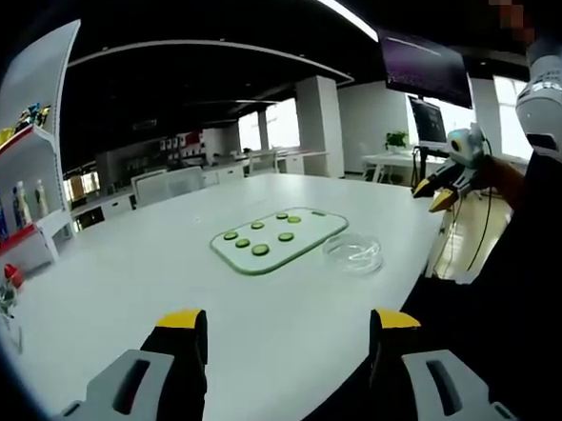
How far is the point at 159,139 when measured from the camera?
4769 mm

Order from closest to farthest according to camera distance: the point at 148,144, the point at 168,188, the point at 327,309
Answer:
1. the point at 327,309
2. the point at 168,188
3. the point at 148,144

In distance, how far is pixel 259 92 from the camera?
4836mm

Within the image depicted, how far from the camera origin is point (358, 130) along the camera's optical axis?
4.64 metres

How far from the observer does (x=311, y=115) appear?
430.6 centimetres

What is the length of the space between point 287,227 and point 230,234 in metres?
0.13

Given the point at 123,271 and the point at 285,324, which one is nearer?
the point at 285,324

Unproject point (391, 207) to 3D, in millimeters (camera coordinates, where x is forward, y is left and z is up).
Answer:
(531, -326, 11)

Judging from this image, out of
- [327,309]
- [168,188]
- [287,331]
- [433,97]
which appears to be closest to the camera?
[287,331]

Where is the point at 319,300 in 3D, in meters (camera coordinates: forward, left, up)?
(0.240, -0.049, -0.117)

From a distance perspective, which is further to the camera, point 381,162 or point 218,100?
point 218,100

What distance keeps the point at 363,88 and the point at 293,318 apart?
5515mm

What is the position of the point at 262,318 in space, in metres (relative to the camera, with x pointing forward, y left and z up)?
(0.221, 0.024, -0.132)

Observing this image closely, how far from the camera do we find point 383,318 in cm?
8.2

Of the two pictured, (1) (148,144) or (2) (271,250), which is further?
(1) (148,144)

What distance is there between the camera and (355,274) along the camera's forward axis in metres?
0.28

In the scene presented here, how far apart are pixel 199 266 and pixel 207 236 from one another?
0.14m

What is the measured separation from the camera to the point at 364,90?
4173 millimetres

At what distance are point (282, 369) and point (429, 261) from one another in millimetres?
301

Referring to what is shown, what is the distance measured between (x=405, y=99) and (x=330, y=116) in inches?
75.12

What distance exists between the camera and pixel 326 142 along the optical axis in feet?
14.14

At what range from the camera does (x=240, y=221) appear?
554 millimetres

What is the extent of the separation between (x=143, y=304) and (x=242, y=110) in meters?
6.54
